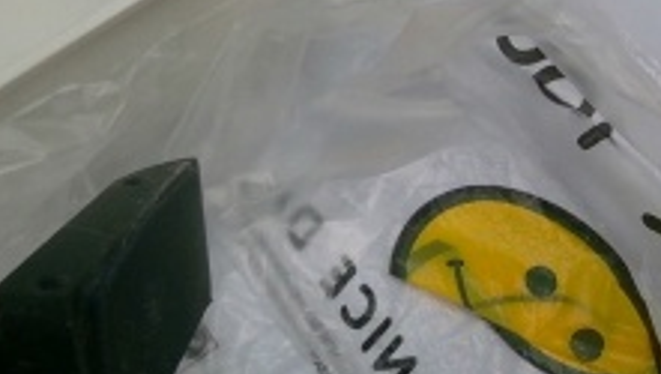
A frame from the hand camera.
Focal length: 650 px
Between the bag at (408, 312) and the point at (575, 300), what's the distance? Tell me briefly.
Around 6.1 cm.

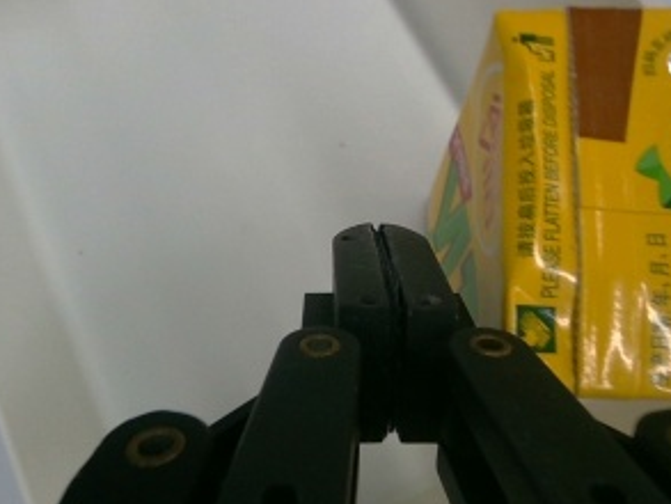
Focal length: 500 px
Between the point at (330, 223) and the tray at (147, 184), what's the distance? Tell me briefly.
Around 7.3 cm.

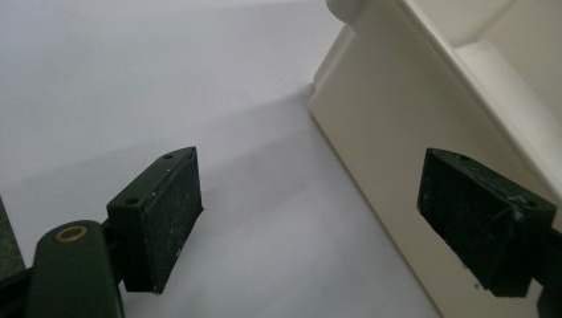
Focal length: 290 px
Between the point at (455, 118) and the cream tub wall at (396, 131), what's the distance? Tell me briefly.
Around 2.6 cm.

